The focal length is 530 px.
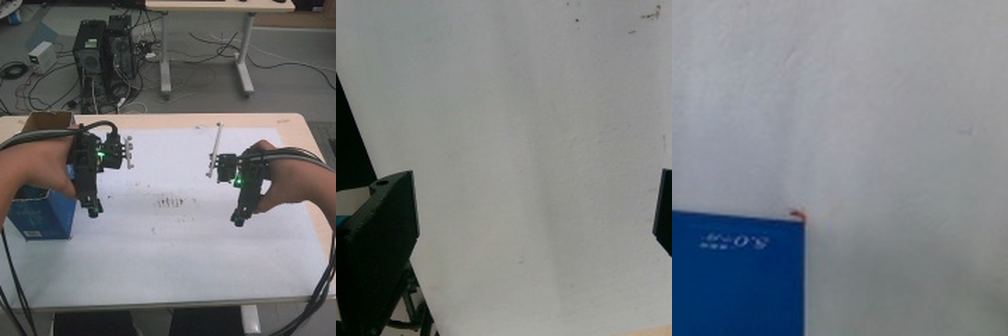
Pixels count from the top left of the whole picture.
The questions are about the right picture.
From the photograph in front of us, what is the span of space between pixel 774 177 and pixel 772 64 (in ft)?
0.205

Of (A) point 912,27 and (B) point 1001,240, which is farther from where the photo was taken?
(B) point 1001,240

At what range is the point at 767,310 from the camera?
21.7 centimetres

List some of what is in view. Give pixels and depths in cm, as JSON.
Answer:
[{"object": "white sheet", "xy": [835, 47], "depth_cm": 26.6}]

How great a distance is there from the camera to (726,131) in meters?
0.277

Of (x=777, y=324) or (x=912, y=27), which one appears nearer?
(x=777, y=324)

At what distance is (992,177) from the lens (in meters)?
0.298

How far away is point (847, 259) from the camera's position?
30.9 cm

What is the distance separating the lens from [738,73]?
0.267m

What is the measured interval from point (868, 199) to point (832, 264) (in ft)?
0.150

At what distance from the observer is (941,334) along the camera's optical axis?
33.2 cm

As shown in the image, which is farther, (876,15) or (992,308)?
(992,308)

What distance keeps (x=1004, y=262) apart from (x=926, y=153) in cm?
8.5

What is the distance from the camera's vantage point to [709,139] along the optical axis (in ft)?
0.912

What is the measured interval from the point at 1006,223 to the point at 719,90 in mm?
178

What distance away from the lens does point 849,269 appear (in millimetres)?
312

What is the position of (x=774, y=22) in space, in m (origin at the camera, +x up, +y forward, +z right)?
(0.073, 0.260, -0.033)

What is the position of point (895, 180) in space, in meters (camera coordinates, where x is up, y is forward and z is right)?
(-0.007, 0.294, 0.030)
